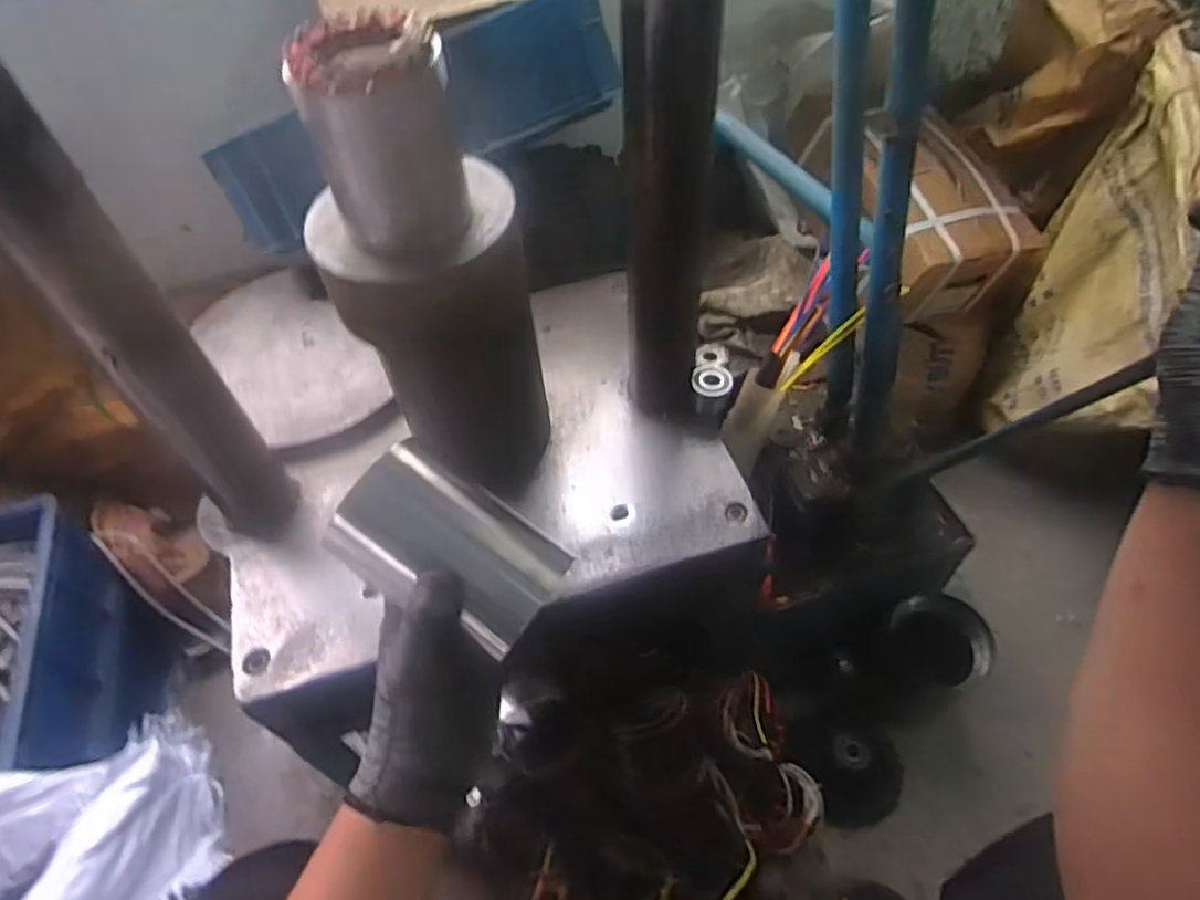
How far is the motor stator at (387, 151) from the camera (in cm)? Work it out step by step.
Edge pixels: (355, 12), (404, 262)
Physical span ≈ 16.2 cm
Span in pixels = √((404 − 355)² + (262 − 12)²) = 255 px
Focal length ≈ 720 px
Depth = focal length × physical span ÷ span in pixels = 720 × 16.2 ÷ 255 = 45.7 cm
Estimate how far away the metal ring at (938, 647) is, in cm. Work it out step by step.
Edge pixels: (889, 640), (995, 640)
Physical span ≈ 12.6 cm
Span in pixels = 995 − 889 = 106 px
Depth = focal length × physical span ÷ span in pixels = 720 × 12.6 ÷ 106 = 85.6 cm
